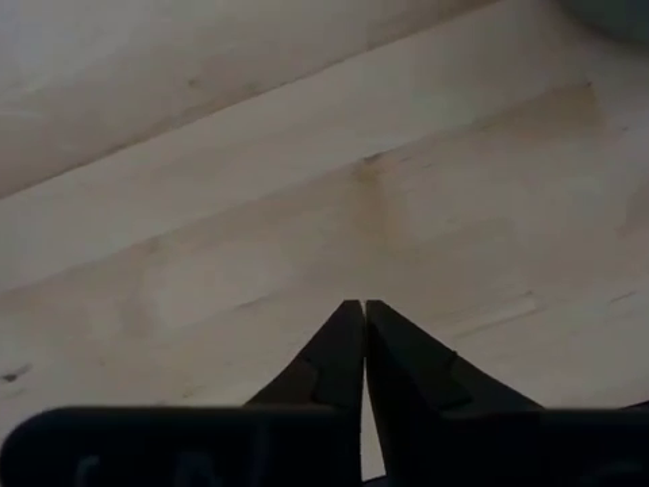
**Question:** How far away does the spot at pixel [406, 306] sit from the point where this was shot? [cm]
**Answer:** 21.0 centimetres

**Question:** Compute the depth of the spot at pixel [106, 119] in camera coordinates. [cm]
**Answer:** 22.0 centimetres

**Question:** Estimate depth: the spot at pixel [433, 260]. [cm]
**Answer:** 20.7 centimetres

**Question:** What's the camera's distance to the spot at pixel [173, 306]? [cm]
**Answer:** 22.3 centimetres

